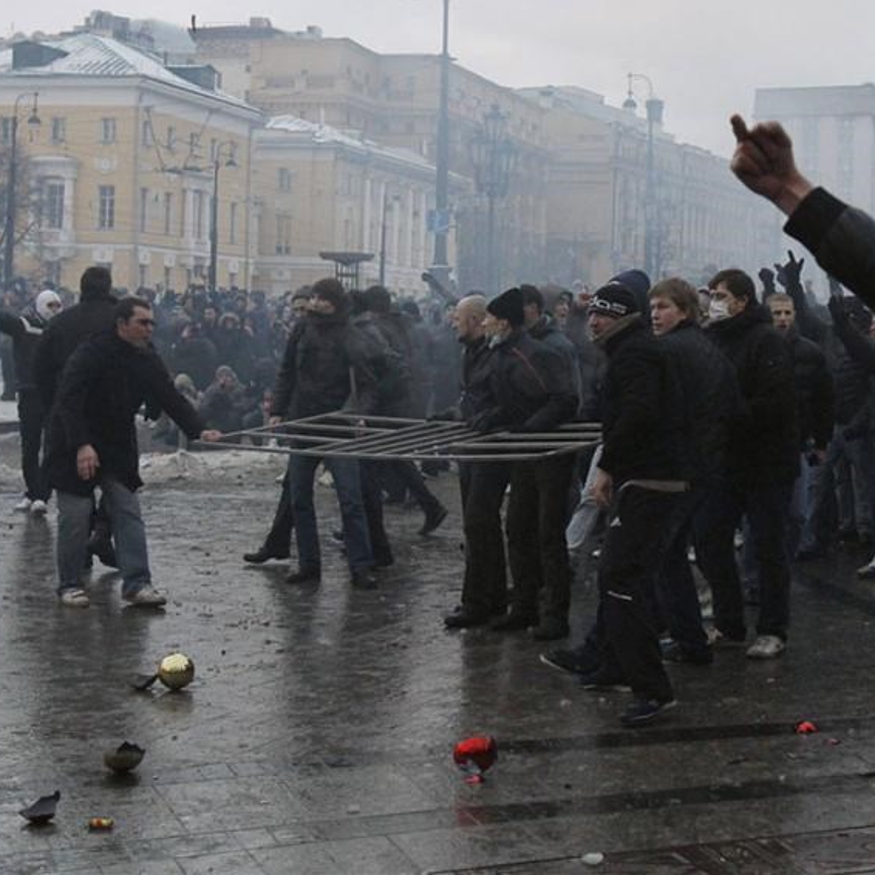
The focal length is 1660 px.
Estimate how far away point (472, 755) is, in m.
6.113
